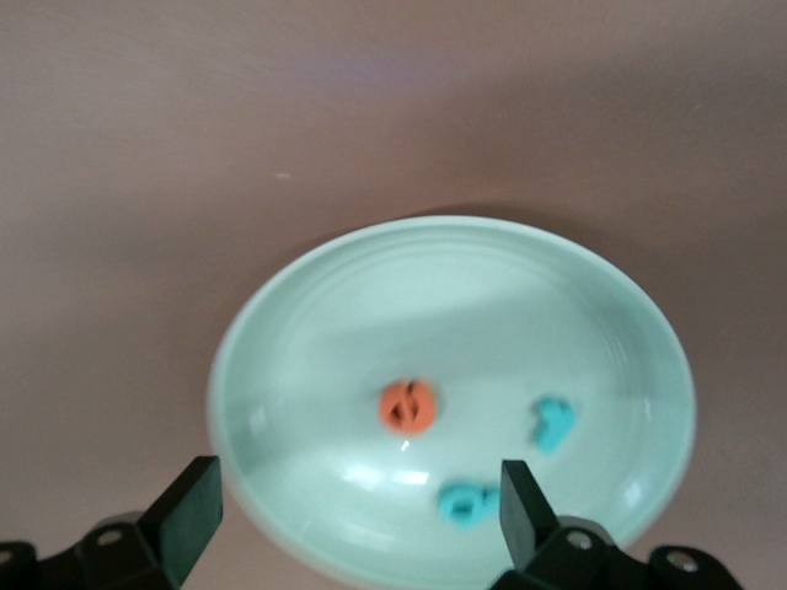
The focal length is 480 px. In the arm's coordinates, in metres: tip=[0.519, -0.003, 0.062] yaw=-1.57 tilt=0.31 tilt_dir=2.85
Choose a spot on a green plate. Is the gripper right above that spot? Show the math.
Green plate: at (496, 310)
Spot straight below the gripper: (382, 380)
Error right in the image ~ 0.048 m
Error up in the image ~ 0.036 m
Image right, in the arm's axes = (cos(yaw), sin(yaw)) = (cos(-1.57), sin(-1.57)) = (0.001, -1.000)
Image up, in the arm's axes = (-sin(yaw), cos(yaw)) = (1.000, 0.001)
Move = error right * image right + error up * image up = 0.048 * (0.001, -1.000) + 0.036 * (1.000, 0.001) = (0.036, -0.048) m
Target = tip + move = (0.519, -0.003) + (0.036, -0.048) = (0.555, -0.051) m
Length of the move = sqrt(0.036**2 + (-0.048)**2) = 0.060 m
Lined up (within 0.02 m)? 0.060 >= 0.02, so no
